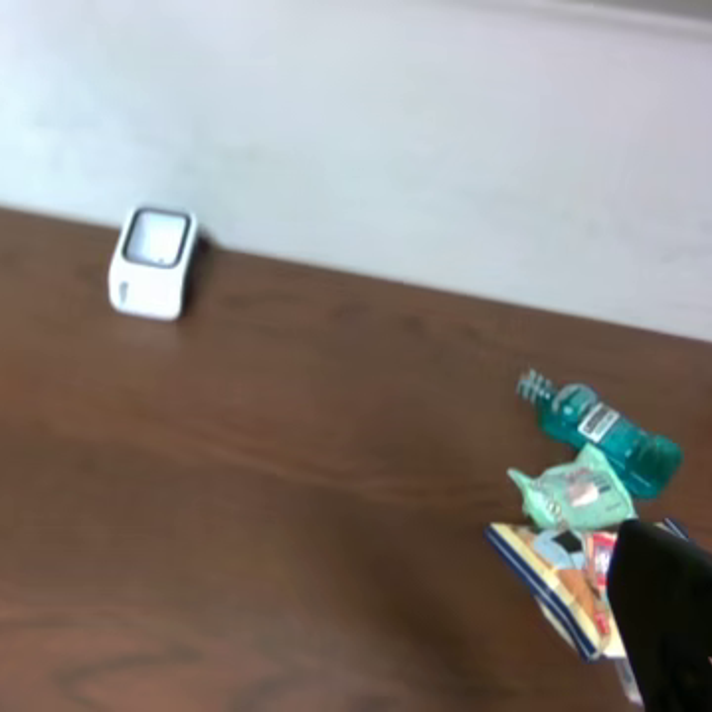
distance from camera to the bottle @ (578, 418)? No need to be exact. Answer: 68 cm
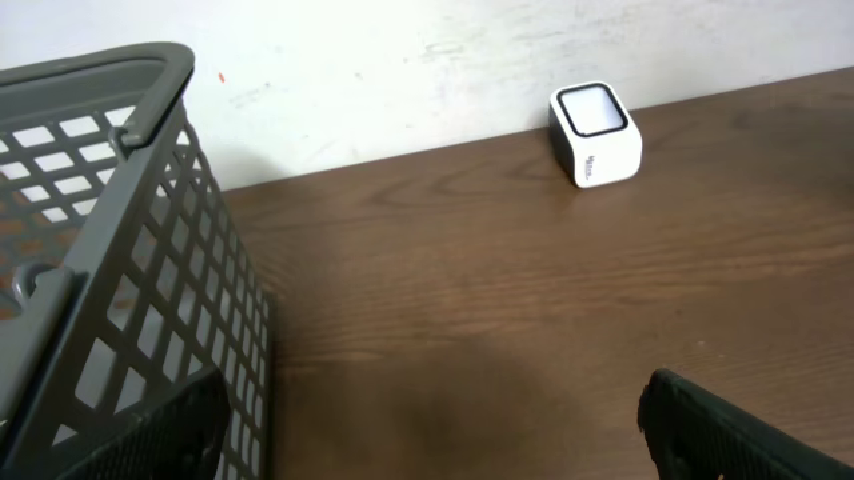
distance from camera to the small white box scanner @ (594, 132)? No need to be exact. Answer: 53 cm
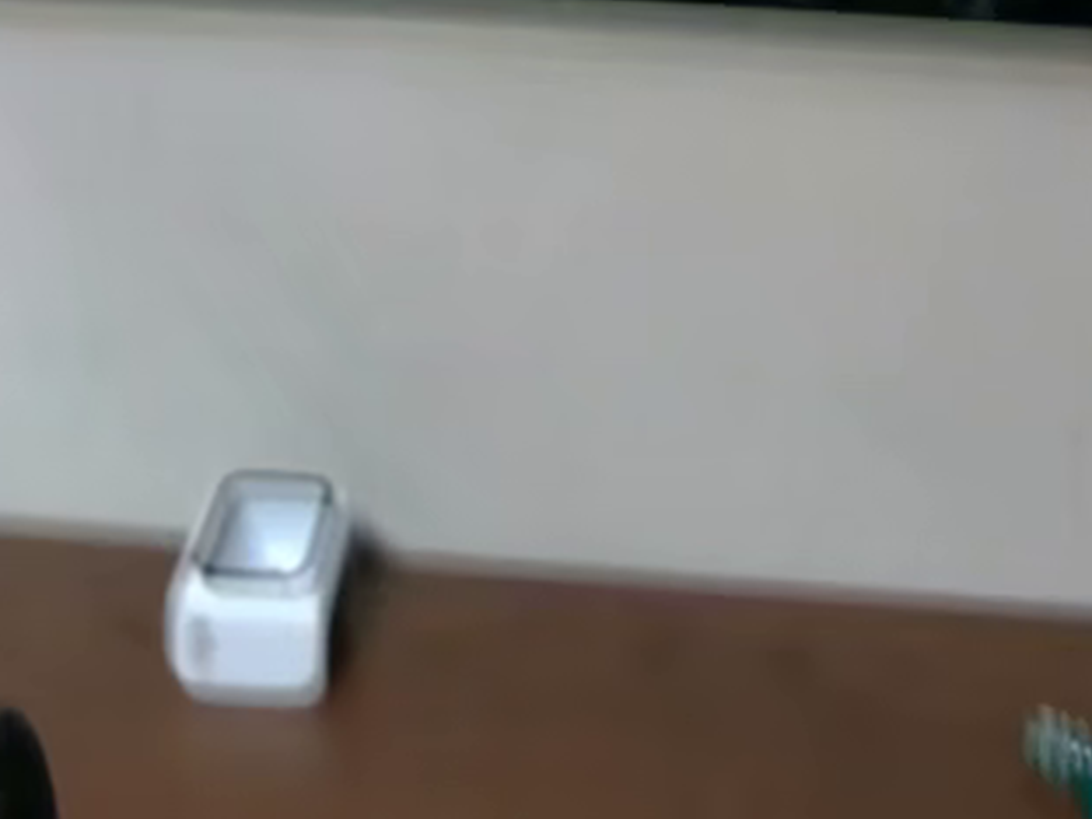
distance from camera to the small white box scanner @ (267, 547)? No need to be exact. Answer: 68 cm
